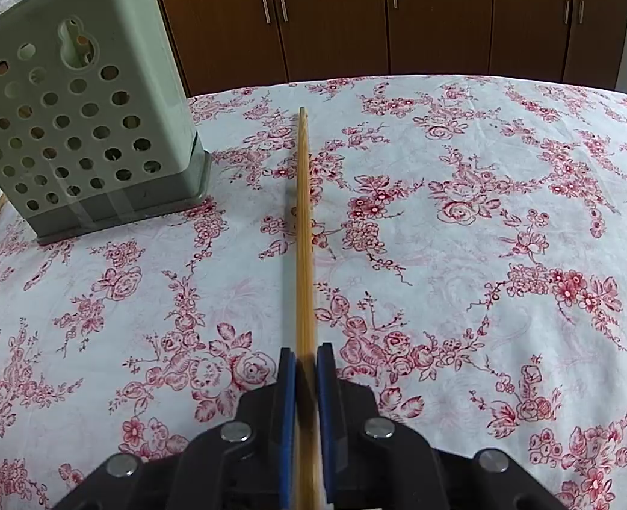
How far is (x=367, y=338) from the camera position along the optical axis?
0.136 meters

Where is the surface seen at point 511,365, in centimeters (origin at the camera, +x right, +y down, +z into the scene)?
(7.4, 4.0, 11.9)

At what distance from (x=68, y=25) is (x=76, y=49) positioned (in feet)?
0.042

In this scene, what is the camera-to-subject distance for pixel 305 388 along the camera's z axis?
0.113m

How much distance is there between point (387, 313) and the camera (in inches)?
5.58

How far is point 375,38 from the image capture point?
115.6 cm

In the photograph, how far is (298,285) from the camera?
15.1 cm

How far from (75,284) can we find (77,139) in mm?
78

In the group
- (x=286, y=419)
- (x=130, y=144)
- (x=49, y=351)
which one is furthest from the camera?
(x=130, y=144)

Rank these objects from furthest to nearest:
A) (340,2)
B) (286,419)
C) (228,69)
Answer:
(228,69), (340,2), (286,419)

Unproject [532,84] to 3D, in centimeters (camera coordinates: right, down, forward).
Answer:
(21.3, -16.7, 28.5)

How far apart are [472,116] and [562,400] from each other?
0.679 feet

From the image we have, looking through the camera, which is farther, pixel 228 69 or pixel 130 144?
pixel 228 69

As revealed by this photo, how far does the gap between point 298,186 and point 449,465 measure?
0.158 m

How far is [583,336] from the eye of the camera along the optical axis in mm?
120

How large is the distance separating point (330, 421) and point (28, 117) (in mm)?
195

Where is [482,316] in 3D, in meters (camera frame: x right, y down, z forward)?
(0.067, 0.024, 0.135)

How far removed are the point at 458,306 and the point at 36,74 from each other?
217 mm

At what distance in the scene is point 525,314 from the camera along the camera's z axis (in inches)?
5.21

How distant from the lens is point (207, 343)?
141 mm

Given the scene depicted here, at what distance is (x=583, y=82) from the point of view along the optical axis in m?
1.209

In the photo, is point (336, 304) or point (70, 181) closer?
point (336, 304)

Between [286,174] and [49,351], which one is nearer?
[49,351]
